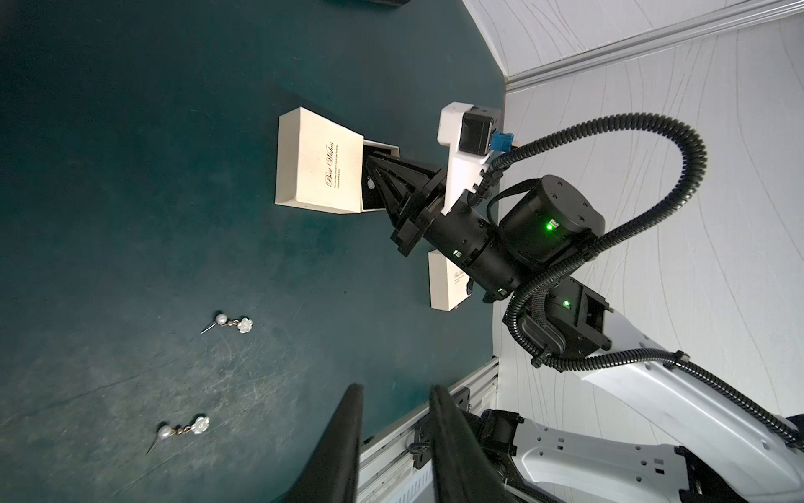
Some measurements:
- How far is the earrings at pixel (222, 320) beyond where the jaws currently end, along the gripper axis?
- 11.6 centimetres.
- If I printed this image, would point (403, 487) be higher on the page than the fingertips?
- No.
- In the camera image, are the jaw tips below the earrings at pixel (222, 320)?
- Yes.
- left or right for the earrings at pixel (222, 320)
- Left.
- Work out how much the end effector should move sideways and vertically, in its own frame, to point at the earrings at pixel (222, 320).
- Left by 14.3 centimetres, down by 6.8 centimetres.
